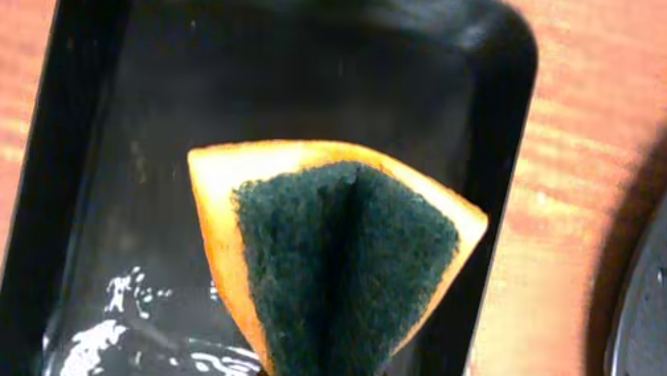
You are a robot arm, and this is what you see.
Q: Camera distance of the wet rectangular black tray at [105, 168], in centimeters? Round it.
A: Close to 20 cm.
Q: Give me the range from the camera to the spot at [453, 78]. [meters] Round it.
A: Its depth is about 0.22 m.
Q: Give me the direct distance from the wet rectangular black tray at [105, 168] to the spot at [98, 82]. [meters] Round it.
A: Estimated: 0.04 m.
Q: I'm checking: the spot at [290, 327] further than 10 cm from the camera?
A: no
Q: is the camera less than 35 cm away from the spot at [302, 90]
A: yes
